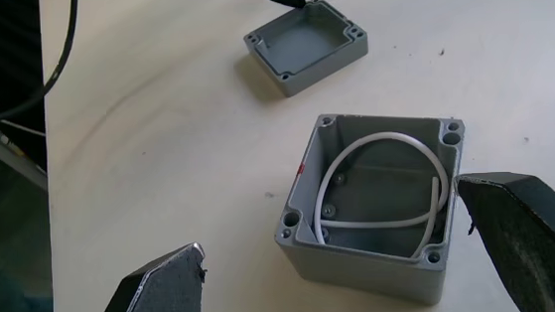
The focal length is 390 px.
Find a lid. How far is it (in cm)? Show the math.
Location: (307, 44)
Edges: (262, 69), (350, 20)
Apparent size = sqrt((350 - 262)^2 + (69 - 20)^2) = 101 px
Actual size ≈ 7.2 cm
Depth = focal length * actual size / apparent size = 390 * 7.2 / 101 = 27.8 cm
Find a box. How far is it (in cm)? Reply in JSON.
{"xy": [371, 209], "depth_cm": 19.4}
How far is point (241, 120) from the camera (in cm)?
27.0
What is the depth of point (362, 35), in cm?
26.6
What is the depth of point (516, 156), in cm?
20.7
